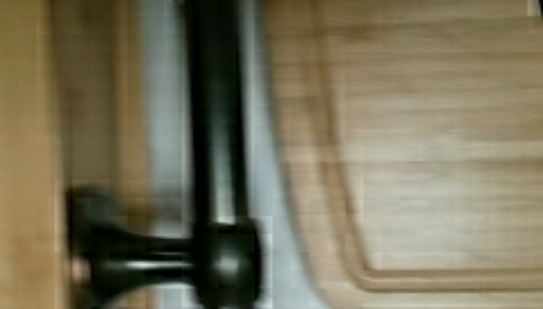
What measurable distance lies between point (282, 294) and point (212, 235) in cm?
9.9

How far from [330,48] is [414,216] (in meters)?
0.08

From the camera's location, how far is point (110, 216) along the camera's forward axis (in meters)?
0.24

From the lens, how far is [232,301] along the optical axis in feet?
0.77

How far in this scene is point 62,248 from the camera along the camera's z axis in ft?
0.65

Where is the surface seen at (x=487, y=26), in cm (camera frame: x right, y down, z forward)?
(9.1, -5.4, 30.3)

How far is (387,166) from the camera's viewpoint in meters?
0.30

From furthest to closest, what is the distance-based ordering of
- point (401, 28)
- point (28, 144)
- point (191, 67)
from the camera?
point (401, 28) > point (191, 67) > point (28, 144)

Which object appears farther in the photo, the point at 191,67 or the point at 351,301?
the point at 351,301

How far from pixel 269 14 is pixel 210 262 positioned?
12.2 centimetres

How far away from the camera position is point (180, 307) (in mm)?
323

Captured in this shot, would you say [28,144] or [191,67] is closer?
[28,144]

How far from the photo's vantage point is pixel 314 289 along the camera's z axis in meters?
0.32

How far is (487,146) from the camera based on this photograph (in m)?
0.30

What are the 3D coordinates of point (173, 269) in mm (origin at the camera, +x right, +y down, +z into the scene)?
(-33, 39, 236)

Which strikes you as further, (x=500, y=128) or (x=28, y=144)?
(x=500, y=128)

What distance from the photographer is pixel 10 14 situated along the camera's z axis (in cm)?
19.4

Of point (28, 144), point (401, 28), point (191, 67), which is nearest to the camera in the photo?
point (28, 144)

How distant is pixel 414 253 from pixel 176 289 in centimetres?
10.8

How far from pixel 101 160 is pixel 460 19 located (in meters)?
0.16

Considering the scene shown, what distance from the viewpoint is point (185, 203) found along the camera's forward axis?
0.32 metres

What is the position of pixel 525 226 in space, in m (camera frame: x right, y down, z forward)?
(0.106, 0.030, 0.304)

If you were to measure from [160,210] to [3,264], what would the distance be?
12.7 centimetres
